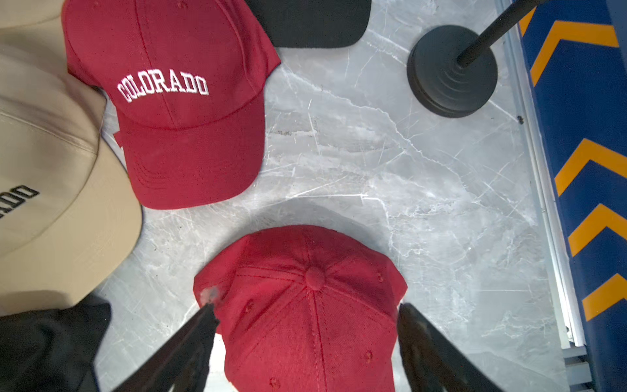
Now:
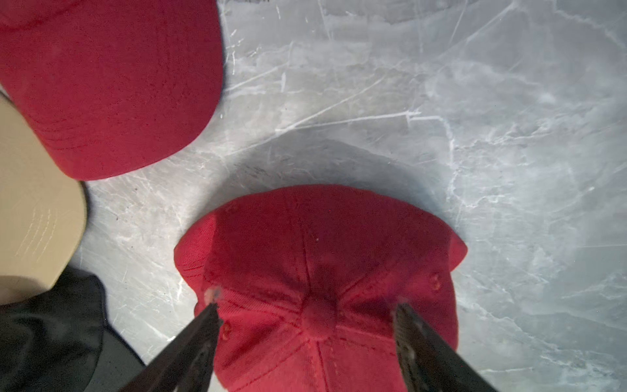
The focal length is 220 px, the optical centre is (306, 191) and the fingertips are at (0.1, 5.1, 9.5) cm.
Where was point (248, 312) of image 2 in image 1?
[271, 281]
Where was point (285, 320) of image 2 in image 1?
[295, 281]
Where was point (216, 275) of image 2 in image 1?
[249, 261]
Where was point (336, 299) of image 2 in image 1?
[324, 270]
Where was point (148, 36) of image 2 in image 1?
[231, 141]
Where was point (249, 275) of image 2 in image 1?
[273, 258]
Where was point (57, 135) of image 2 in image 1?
[157, 180]
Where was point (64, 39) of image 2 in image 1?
[190, 137]
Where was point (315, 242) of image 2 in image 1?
[312, 243]
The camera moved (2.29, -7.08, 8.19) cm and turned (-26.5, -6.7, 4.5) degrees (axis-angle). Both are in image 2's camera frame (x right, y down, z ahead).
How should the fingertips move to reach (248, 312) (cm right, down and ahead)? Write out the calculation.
Match in image 1: (271, 281)
Lens distortion: small
With the camera's turn undone = (271, 281) rotated by (26.5, 6.7, -4.5) degrees = (302, 176)
Parallax in y = 176 − 312 = -136 px
Pixels from centre = 176 − 191 = -15 px
Depth = (focal length × move down − pixels from centre × move ahead) ÷ parallax = (220 × (-7.08) − (-15) × 8.19) ÷ (-136) = (-1557.6 − (-122.85)) ÷ (-136) = -1434.75 ÷ (-136) = 10.5 cm
Right of the camera ≈ -2.8 cm
Down from the camera ≈ 5.3 cm
From the fingertips = (right, down, depth) − fingertips = (-2.8, 5.3, 10.5) − (0.1, 5.1, 9.5) = (-2.9, 0.2, 1.0) cm
If I closed now, would that point be between the fingertips? maybe
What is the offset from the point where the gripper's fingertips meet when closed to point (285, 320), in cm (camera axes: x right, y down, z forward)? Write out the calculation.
Match in image 1: (295, 281)
Lens distortion: small
With the camera's turn undone = (295, 281) rotated by (26.5, 6.7, -4.5) degrees = (324, 174)
Parallax in y = 174 − 320 = -146 px
Pixels from centre = 174 − 191 = -17 px
Depth = (focal length × move down − pixels from centre × move ahead) ÷ parallax = (220 × (-7.08) − (-17) × 8.19) ÷ (-146) = (-1557.6 − (-139.23)) ÷ (-146) = -1418.37 ÷ (-146) = 9.7 cm
Right of the camera ≈ -0.9 cm
Down from the camera ≈ 5.3 cm
From the fingertips = (right, down, depth) − fingertips = (-0.9, 5.3, 9.7) − (0.1, 5.1, 9.5) = (-1.0, 0.2, 0.2) cm
If I closed now, would that point be between the fingertips? yes
